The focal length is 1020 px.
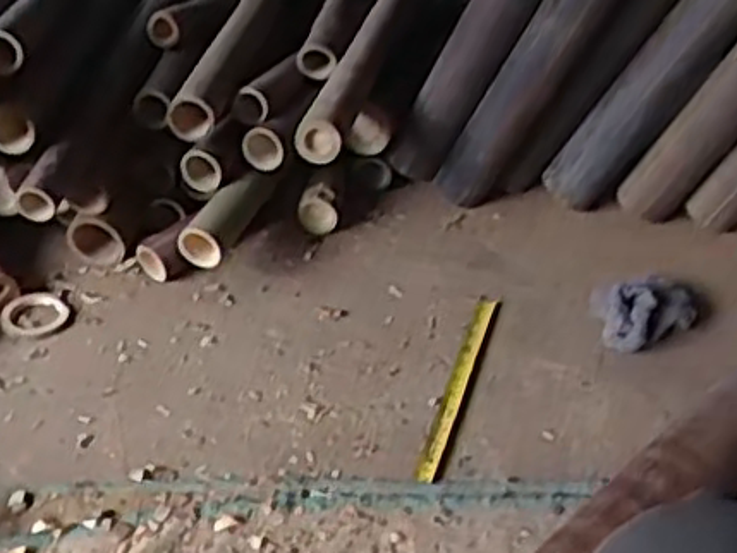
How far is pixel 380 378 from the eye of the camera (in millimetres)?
1098

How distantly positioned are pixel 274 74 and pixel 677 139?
498 millimetres

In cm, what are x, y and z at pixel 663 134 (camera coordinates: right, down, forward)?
(35.8, -17.2, 125.1)

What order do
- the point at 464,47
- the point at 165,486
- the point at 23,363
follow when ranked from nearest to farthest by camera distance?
the point at 165,486 < the point at 23,363 < the point at 464,47

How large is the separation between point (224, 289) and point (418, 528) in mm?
410

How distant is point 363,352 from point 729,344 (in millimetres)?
401

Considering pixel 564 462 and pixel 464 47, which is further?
pixel 464 47

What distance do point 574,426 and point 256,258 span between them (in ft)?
1.450

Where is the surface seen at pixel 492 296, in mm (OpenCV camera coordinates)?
(146, 23, 1215)

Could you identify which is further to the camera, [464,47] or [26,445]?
[464,47]

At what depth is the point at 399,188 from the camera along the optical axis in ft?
4.433

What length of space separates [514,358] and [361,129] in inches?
14.33

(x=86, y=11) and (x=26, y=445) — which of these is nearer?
(x=26, y=445)

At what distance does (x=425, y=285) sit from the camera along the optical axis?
1.217m

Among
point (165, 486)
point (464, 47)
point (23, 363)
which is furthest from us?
point (464, 47)

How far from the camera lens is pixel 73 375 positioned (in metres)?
1.096

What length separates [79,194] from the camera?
1.195 metres

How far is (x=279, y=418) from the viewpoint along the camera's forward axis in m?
1.047

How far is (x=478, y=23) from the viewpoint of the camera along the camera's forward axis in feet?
4.005

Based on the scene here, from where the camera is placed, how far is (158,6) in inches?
52.47

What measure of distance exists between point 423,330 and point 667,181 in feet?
1.250

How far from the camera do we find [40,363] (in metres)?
1.106

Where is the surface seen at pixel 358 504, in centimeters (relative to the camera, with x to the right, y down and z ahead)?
(-1.0, 21.2, 95.3)
